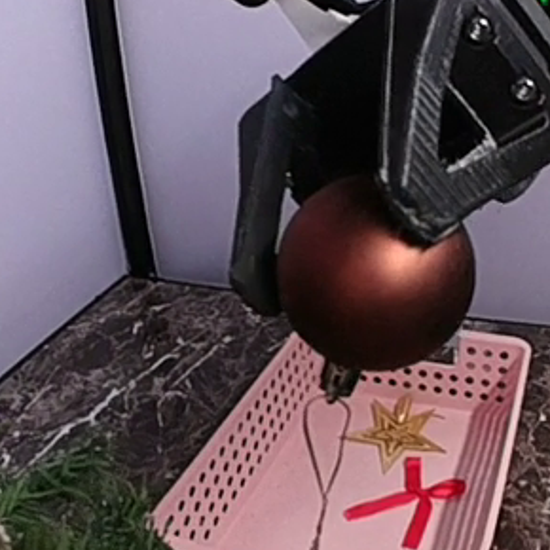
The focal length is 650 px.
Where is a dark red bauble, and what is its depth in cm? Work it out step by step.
Position in the image: (374, 296)
Edge pixels: (285, 234), (455, 327)
Size in the image = sqrt((455 - 285)^2 + (327 - 234)^2) = 194 px
Real size: about 4.3 cm
Distance from the camera = focal length * real size / size in the image = 650 * 4.3 / 194 = 14.4 cm
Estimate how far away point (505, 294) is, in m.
0.799
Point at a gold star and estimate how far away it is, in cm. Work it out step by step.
Position in the image: (395, 433)
Edge pixels: (357, 443), (431, 418)
Size in the image = sqrt((431 - 357)^2 + (443 - 418)^2) = 78 px
Real size: about 7.2 cm
Distance from the camera = focal length * real size / size in the image = 650 * 7.2 / 78 = 60.0 cm
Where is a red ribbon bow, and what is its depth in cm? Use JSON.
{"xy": [446, 490], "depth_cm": 49.4}
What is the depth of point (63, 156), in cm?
79.8
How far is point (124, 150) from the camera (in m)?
0.891
